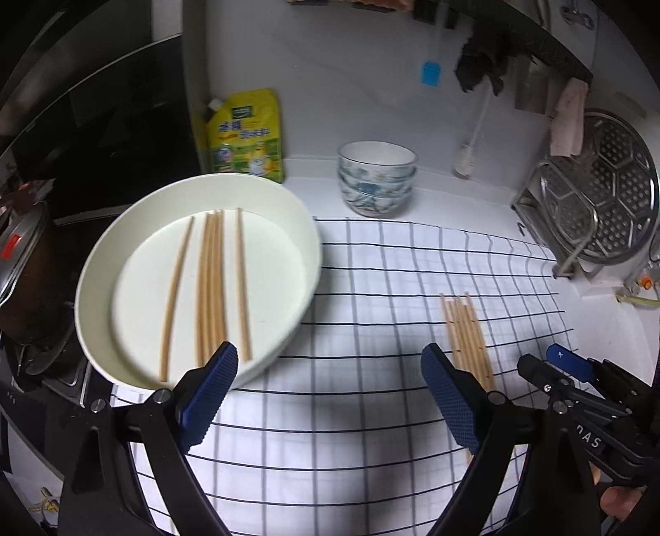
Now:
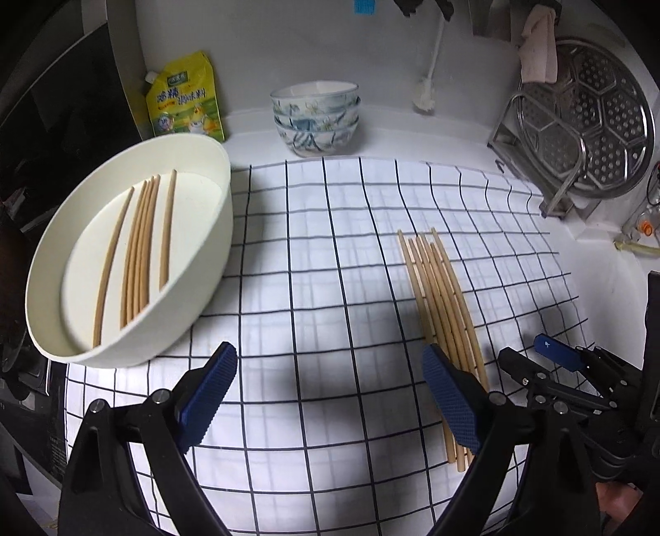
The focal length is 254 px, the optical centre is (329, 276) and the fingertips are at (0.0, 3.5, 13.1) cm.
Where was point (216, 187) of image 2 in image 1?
[288, 237]
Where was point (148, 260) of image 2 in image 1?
[223, 300]
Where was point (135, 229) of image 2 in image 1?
[204, 263]
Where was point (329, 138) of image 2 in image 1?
[388, 202]
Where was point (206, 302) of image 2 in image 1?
[286, 345]
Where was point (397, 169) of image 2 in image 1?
[440, 236]
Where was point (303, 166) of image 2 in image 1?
[363, 225]
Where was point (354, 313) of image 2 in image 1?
[406, 362]
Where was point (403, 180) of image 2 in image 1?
[445, 246]
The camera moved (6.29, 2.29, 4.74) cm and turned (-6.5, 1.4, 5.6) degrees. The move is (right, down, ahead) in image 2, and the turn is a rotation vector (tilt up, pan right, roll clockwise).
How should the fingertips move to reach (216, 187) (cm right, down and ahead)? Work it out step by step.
In image 1: (288, 237)
Lens distortion: too large to triangulate
Depth ≈ 26.2 cm
Right of the camera ≈ -13.2 cm
Down from the camera ≈ -10.4 cm
Offset = (right, down, depth) - fingertips = (-13.2, -10.4, 26.2) - (0.0, 3.5, 13.1) = (-13.2, -13.9, 13.1) cm
Between the fingers? no
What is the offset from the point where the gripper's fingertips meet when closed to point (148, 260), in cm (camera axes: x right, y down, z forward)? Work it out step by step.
In image 1: (223, 300)
Lens distortion: too large to triangulate
Depth ≈ 20.8 cm
Right of the camera ≈ -18.3 cm
Down from the camera ≈ -1.6 cm
Offset = (right, down, depth) - fingertips = (-18.3, -1.6, 20.8) - (0.0, 3.5, 13.1) = (-18.3, -5.1, 7.7) cm
Between the fingers? no
